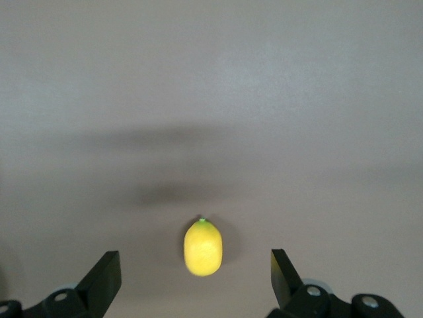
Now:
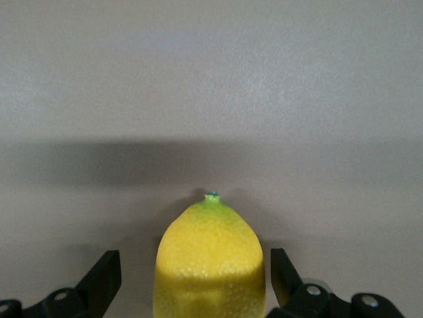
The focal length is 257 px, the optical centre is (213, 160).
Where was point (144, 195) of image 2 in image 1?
[180, 217]
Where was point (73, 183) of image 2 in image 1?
[153, 214]
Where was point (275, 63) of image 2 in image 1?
[224, 167]
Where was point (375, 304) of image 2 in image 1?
on the gripper
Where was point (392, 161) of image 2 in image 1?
[273, 198]
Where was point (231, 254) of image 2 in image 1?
[211, 236]
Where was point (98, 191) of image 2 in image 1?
[162, 216]
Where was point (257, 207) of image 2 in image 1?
[223, 218]
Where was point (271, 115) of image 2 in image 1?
[225, 185]
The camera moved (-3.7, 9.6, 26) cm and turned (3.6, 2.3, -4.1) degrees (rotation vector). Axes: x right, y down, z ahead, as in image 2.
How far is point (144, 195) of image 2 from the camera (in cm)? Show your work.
In image 1: (180, 217)
Lens distortion: small
Without the rotation = (180, 217) rotated by (-3.6, -2.3, 4.1) degrees = (164, 232)
Disparity in y = 232 - 195 = 37 px
Pixels from centre = 232 - 160 = 72 px
Depth = (focal length · move down - pixels from centre · move ahead) / disparity = (257 · 9.6 - 72 · 26) / 37 = (2467.2 - 1872) / 37 = 595.2 / 37 = 16.1 cm
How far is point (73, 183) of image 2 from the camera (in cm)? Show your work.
In image 1: (153, 214)
Lens distortion: small
Without the rotation = (153, 214) rotated by (-3.6, -2.3, 4.1) degrees = (137, 227)
Disparity in x = 137 - 73 = 64 px
Pixels from centre = 137 - 213 = -76 px
Depth = (focal length · move right - pixels from centre · move ahead) / disparity = (257 · (-3.7) - (-76) · 26) / 64 = (-950.9 - (-1976)) / 64 = 1025.1 / 64 = 16.0 cm
